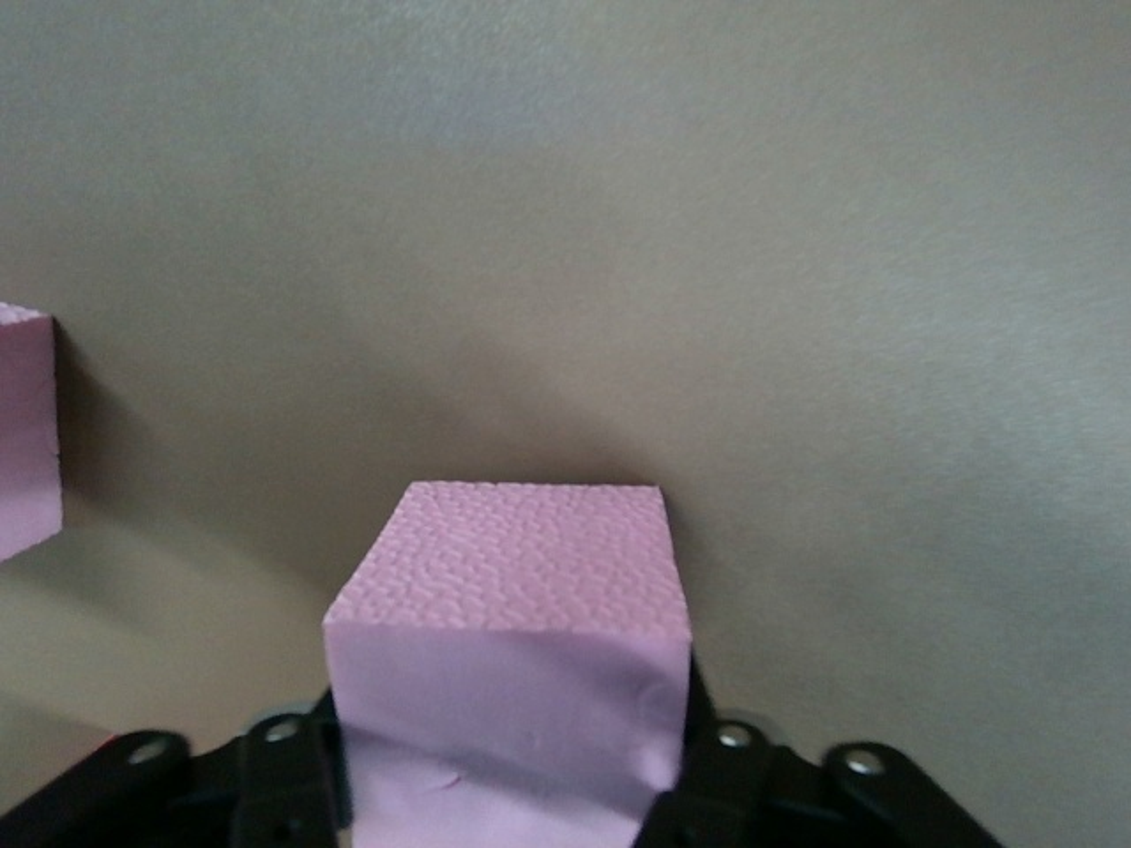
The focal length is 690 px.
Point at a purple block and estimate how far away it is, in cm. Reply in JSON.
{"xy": [508, 635], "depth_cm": 11.3}
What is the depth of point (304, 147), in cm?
15.1
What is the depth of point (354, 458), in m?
0.17
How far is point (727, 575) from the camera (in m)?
0.17
